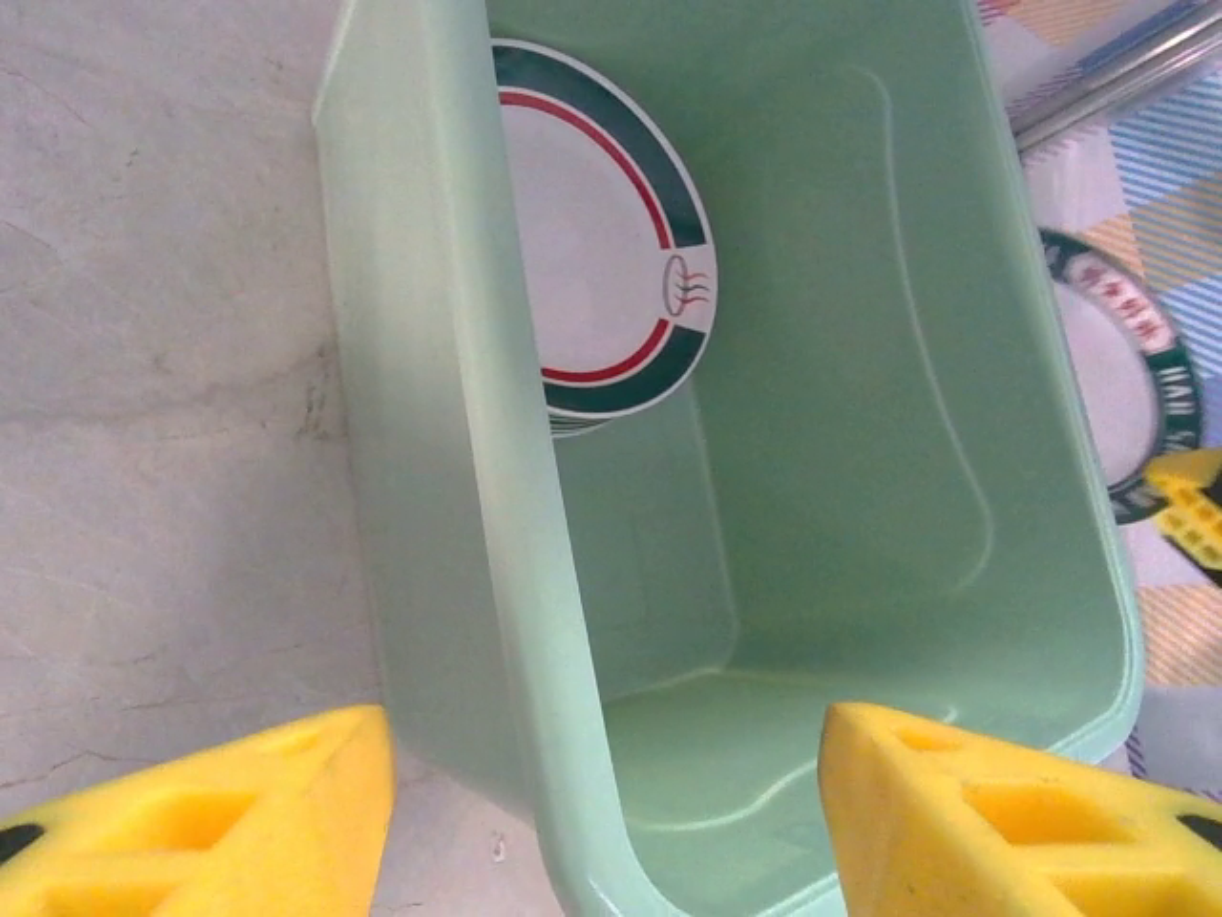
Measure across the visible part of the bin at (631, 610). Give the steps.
Physical size ≈ 28.5 cm
Edges: (357, 484), (1078, 399)
Size in the image = √((1078 - 357)² + (484 - 399)²) = 726 px
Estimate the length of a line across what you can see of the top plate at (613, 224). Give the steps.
Physical size ≈ 16.9 cm
Edges: (592, 71), (641, 408)
Size in the image = √((641 - 592)² + (408 - 71)²) = 341 px
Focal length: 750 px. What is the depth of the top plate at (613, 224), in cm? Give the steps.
Depth = focal length × physical size / size in the image = 750 × 16.9 / 341 = 37.2 cm
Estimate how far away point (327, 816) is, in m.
0.07
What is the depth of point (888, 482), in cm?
34.6
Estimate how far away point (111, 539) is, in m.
0.27
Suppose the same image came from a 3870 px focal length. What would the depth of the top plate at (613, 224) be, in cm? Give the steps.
Depth = focal length × physical size / size in the image = 3870 × 16.9 / 341 = 191.8 cm
